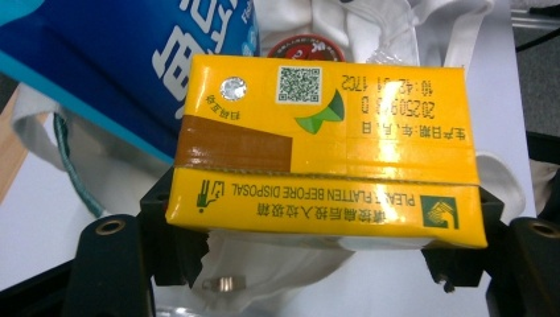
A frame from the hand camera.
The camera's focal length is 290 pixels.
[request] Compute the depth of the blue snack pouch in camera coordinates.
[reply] About 4.2 in
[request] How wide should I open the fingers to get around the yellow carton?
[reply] About 1.8 in
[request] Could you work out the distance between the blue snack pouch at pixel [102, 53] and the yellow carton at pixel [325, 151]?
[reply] About 3.7 in
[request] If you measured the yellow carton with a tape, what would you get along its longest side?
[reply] About 2.8 in
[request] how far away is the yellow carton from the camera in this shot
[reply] About 2.7 in
